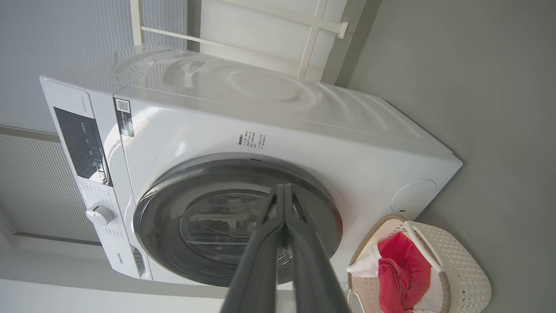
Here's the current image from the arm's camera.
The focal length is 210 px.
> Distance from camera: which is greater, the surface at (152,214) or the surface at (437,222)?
Probably the surface at (437,222).
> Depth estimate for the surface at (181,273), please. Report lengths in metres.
It's roughly 0.566 metres from the lens.
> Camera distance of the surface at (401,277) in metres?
Roughly 0.465 metres.
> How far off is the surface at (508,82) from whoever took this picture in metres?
Roughly 0.389 metres.
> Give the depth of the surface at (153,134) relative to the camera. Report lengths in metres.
It's about 0.373 metres away.
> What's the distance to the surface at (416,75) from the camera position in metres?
0.638 metres, roughly.
